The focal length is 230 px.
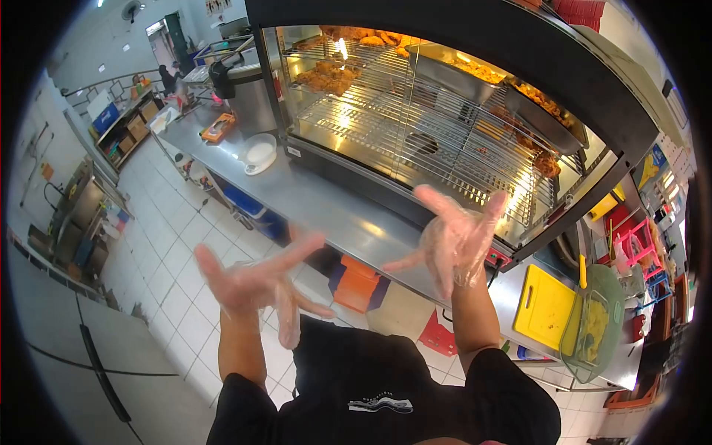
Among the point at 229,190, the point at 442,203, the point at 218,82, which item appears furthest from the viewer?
the point at 229,190

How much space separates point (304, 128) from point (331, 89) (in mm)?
377

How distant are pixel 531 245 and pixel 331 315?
0.560 metres

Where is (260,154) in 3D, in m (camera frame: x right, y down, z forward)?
(-0.379, -0.293, 0.819)

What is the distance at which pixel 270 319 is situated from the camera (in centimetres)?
133.8

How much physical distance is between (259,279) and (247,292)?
3.7 cm

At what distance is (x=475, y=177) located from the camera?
2.099ft

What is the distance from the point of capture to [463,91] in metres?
0.361

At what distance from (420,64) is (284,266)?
1.502ft

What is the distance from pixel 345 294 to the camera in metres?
1.085

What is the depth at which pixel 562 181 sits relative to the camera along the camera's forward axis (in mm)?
384

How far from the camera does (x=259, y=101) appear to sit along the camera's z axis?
78.9 cm

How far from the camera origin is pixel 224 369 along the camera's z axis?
303 mm

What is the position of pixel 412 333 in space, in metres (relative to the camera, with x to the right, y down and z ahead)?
(0.271, 0.510, 0.984)

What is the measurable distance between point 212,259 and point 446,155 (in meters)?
0.725

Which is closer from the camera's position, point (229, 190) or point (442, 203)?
point (442, 203)

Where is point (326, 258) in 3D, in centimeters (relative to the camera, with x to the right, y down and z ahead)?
(-14.7, 15.8, 115.0)

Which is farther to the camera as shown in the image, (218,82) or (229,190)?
(229,190)

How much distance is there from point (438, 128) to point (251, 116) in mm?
783

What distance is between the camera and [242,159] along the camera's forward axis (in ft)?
2.692

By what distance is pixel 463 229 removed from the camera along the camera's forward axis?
10.80 inches

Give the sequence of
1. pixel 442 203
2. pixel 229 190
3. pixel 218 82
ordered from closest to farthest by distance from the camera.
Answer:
pixel 442 203 → pixel 218 82 → pixel 229 190
